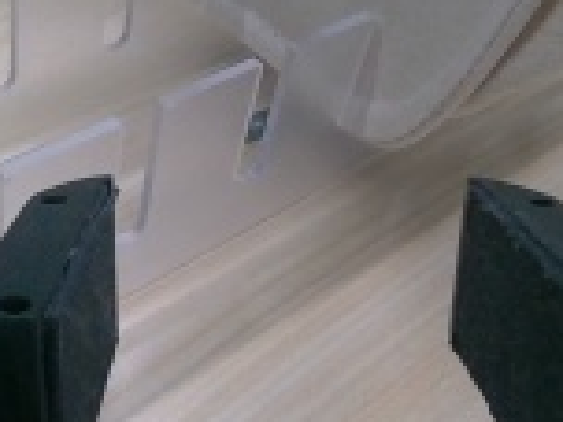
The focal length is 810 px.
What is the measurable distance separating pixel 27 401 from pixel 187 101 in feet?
0.360

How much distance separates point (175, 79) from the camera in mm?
275

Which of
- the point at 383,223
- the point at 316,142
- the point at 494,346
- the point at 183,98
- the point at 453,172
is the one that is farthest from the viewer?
the point at 453,172

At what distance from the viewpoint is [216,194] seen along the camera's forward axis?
8.41 inches

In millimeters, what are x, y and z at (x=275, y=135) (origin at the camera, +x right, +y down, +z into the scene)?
(-2, -20, 214)

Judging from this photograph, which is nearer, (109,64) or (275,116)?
(275,116)

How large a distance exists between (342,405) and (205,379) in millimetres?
37

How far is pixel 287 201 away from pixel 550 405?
16.2cm

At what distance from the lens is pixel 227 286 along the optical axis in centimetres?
22.9

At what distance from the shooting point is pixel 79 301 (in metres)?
0.088

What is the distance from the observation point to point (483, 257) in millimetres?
107

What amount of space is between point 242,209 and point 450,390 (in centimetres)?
7.6

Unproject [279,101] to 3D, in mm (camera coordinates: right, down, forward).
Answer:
(-1, -27, 202)

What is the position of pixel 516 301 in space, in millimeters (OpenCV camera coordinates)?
(28, 11, 96)

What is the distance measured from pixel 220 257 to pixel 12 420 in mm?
158

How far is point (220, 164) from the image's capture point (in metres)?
0.204

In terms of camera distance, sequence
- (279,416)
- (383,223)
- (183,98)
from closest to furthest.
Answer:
(183,98) → (279,416) → (383,223)

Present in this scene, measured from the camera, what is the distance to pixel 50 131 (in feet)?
0.811

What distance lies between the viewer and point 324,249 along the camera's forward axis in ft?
0.801

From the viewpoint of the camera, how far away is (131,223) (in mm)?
196

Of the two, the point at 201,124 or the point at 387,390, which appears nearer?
the point at 201,124

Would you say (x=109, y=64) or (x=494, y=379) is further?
(x=109, y=64)

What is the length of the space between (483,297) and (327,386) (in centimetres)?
11.2
